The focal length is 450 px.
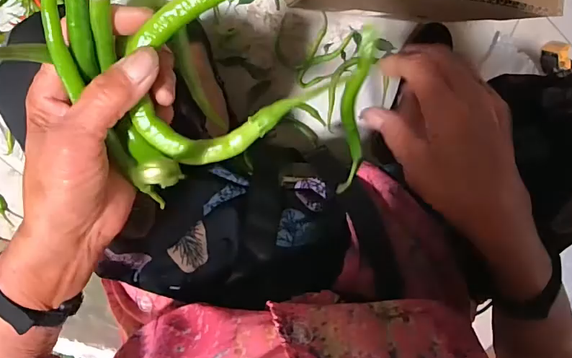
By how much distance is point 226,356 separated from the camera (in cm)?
25.8

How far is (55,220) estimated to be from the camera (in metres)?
0.205

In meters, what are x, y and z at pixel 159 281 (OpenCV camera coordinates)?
(-0.109, 0.094, 0.381)

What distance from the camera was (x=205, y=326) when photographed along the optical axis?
296 mm

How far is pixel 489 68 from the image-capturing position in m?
0.652

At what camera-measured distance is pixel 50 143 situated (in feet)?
0.622

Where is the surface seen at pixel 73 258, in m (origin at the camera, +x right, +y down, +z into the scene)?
(-0.119, 0.050, 0.233)

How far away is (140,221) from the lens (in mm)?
354

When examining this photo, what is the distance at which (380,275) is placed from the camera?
37.1cm

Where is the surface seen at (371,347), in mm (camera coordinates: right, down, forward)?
(59, 107, 266)

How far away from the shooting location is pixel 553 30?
2.238ft

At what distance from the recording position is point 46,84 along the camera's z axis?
20.5 cm
